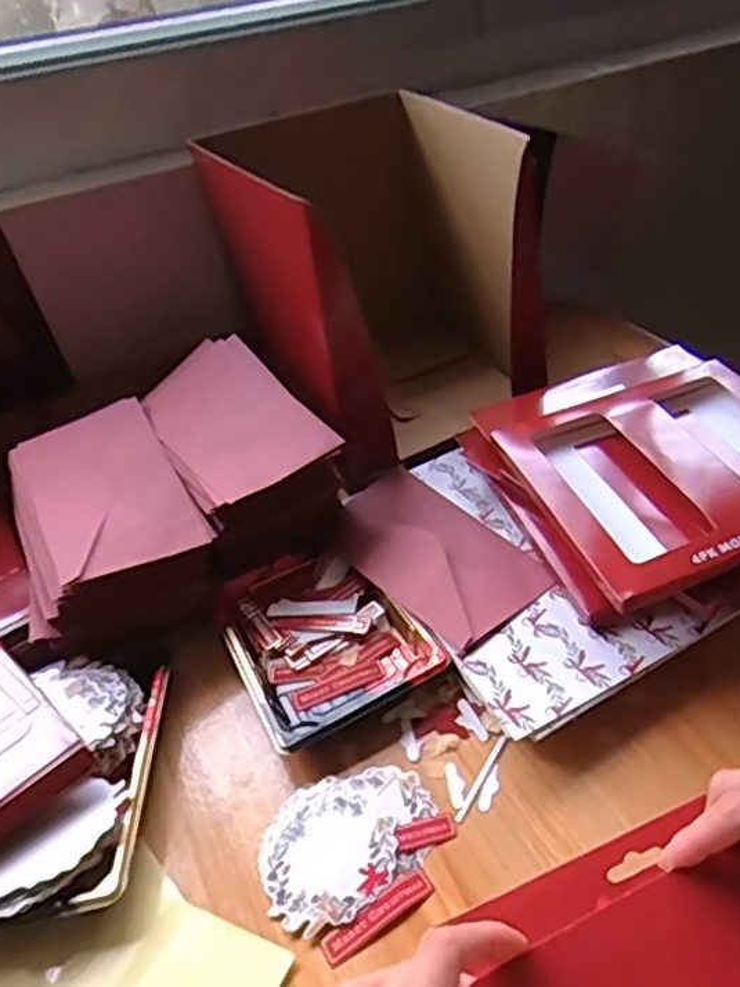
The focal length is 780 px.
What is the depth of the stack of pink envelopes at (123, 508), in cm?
55.8
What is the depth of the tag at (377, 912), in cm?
38.4
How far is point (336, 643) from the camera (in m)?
0.510
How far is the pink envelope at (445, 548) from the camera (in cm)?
55.4
